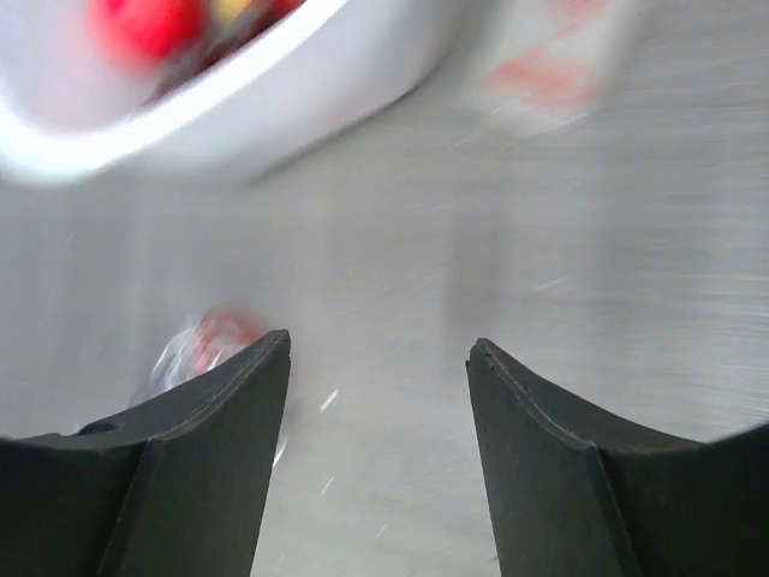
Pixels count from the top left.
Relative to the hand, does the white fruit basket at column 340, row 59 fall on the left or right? left
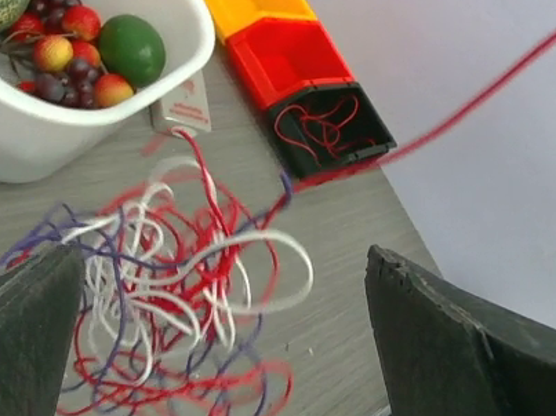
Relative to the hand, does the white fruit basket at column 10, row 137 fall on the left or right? left
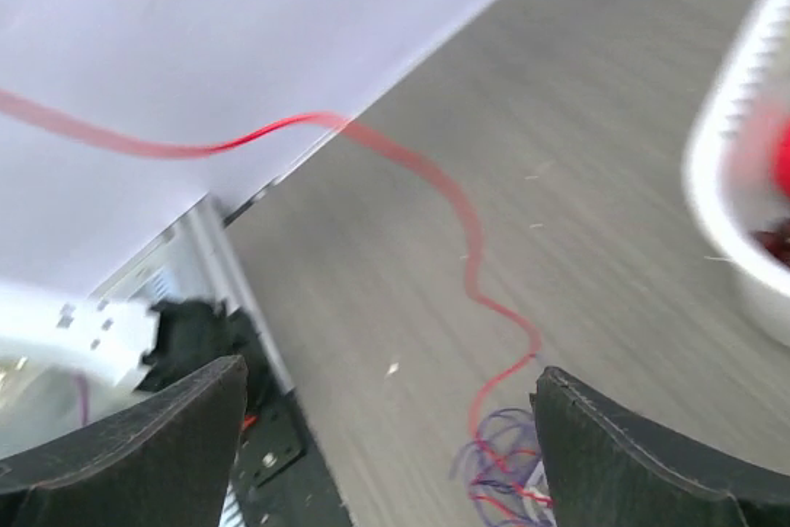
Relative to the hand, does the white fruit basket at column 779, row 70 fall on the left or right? right
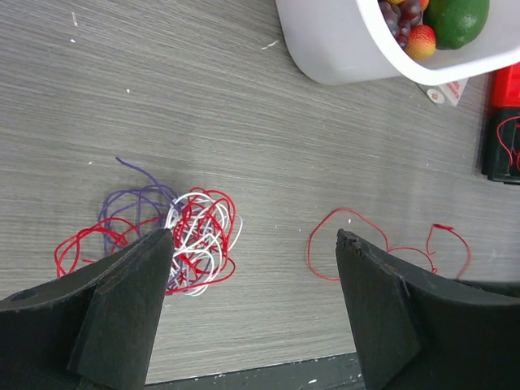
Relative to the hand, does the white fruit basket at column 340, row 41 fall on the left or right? right
